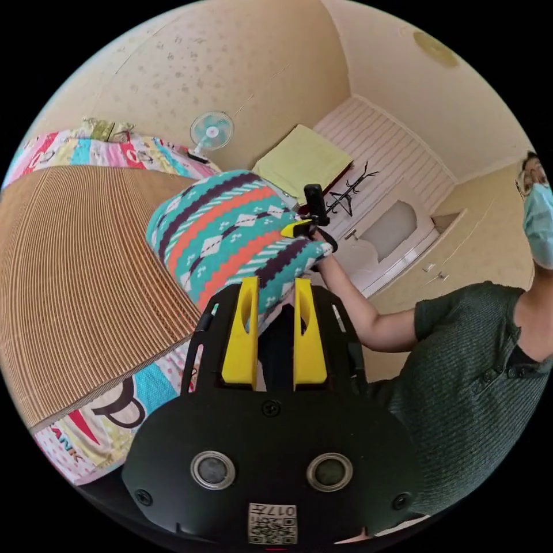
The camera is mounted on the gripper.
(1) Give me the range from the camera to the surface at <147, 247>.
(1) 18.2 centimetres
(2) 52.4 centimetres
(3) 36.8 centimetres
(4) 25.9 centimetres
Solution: (3)
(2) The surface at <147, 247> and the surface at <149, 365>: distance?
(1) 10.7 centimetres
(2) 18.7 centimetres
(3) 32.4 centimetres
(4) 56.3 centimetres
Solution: (3)
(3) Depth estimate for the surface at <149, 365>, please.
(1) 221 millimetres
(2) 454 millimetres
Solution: (1)
